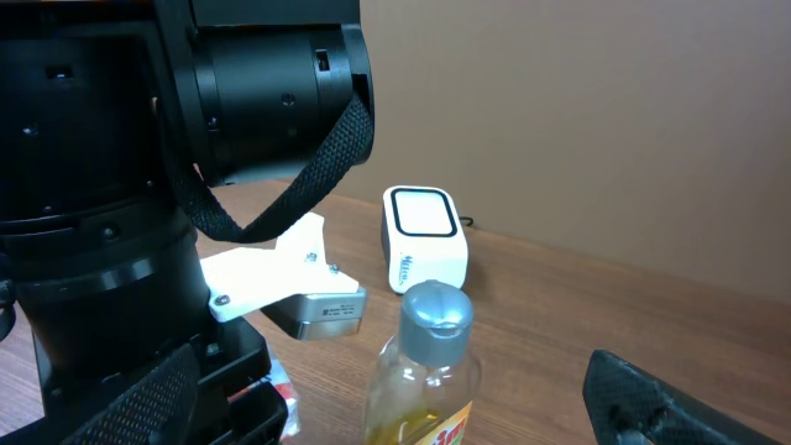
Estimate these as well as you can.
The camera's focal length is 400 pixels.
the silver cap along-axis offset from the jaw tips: 64mm
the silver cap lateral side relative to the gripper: right
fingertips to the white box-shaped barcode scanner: 352mm
